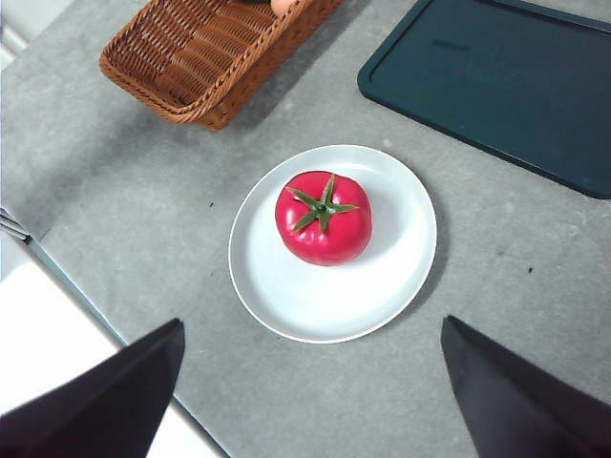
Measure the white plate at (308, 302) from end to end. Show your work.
Real span ≈ 18.5 cm
Opposite edges: (229, 244), (435, 244)
Span in the image = 435 - 229 = 206 px
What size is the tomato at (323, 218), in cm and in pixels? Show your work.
Real span ≈ 7.7 cm
Opposite edges: (275, 218), (370, 218)
Span in the image = 370 - 275 = 95 px
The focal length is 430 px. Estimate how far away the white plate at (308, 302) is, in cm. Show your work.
Distance = focal length * real span / span in the image = 430 * 18.5 / 206 = 38.6 cm
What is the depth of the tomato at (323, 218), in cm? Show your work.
Distance = focal length * real span / span in the image = 430 * 7.7 / 95 = 34.9 cm
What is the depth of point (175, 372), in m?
0.115
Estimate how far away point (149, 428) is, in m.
0.102
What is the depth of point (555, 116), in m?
0.373
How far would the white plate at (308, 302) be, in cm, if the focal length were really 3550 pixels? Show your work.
Distance = focal length * real span / span in the image = 3550 * 18.5 / 206 = 318.8 cm
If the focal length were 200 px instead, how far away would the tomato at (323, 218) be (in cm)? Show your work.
Distance = focal length * real span / span in the image = 200 * 7.7 / 95 = 16.2 cm
